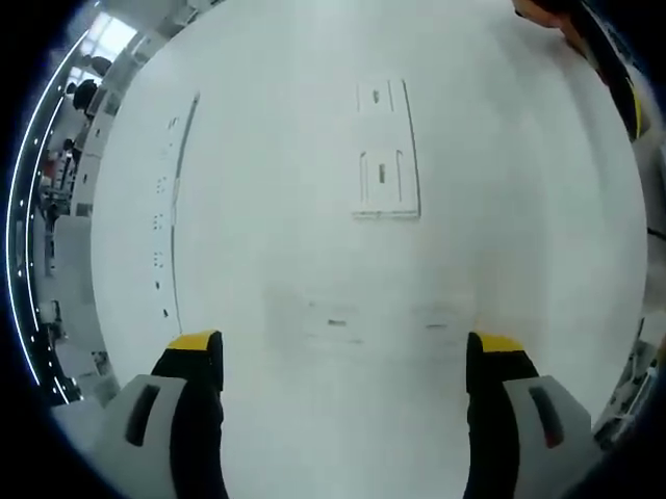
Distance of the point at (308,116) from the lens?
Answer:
6.0 inches
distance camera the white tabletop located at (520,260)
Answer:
4.5 inches
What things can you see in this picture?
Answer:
Two gripper fingers, a white tabletop, a white slotted panel, a long thin strip, background clutter
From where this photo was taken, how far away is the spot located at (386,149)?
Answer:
5.4 inches
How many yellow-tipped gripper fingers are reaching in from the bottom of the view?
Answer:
Two
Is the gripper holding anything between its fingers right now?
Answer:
No, nothing
